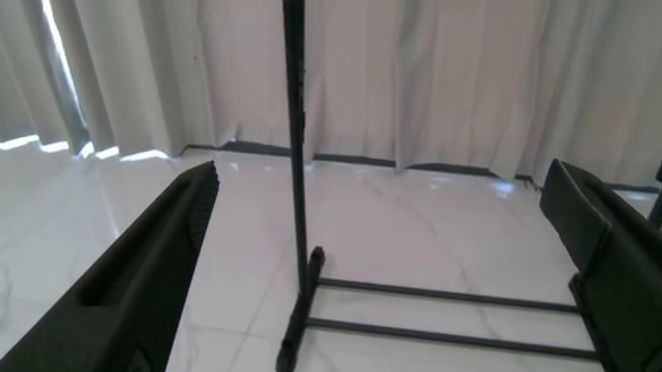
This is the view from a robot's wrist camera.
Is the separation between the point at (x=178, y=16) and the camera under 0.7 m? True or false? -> False
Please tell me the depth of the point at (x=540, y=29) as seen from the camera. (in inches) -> It's roughly 53.2 in from the lens.
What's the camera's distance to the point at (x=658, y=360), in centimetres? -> Roughly 13.3 cm from the viewpoint.
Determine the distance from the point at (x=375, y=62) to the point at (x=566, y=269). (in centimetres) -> The distance is about 92.1 cm.
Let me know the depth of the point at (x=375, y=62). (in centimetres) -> 153.5 cm.
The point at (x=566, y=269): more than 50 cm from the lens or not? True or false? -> True
